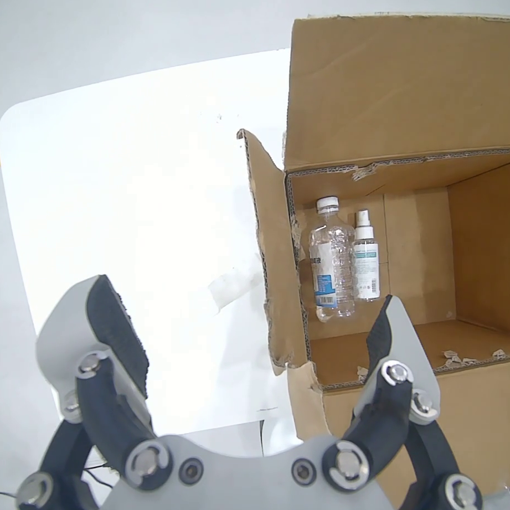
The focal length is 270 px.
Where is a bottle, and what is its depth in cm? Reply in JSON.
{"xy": [329, 240], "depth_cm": 37.4}
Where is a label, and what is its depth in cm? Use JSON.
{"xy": [322, 264], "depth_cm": 37.8}
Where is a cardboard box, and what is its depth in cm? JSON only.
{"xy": [430, 123], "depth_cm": 23.1}
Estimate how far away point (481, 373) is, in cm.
27.9
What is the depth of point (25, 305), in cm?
103.0
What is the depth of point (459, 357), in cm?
30.2
